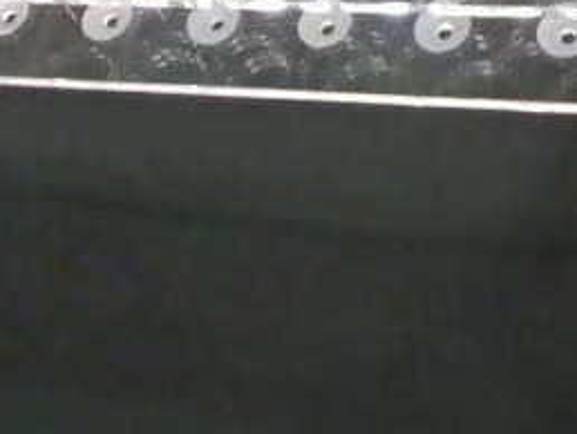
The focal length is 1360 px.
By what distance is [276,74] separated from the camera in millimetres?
265

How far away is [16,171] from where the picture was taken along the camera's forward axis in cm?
27.5

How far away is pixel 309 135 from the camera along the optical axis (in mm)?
257

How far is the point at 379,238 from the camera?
0.243m

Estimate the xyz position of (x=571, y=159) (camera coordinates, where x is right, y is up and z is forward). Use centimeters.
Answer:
(5.0, 1.0, 23.8)

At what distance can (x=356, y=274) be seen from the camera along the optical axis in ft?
0.794

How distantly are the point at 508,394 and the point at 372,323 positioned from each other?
27 mm

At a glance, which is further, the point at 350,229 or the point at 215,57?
the point at 215,57

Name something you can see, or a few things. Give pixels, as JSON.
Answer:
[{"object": "clear rack", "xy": [370, 57]}]

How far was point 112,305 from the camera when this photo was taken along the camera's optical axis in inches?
10.04

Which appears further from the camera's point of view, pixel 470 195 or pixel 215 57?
pixel 215 57

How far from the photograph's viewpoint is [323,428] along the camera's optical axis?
0.232m

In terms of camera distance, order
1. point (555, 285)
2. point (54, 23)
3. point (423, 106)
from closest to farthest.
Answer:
point (555, 285), point (423, 106), point (54, 23)

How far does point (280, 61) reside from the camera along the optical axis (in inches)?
10.47

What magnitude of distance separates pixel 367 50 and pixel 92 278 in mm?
67

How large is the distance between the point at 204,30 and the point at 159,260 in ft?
0.163

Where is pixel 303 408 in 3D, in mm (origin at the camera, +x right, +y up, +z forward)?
(3, -32, 235)
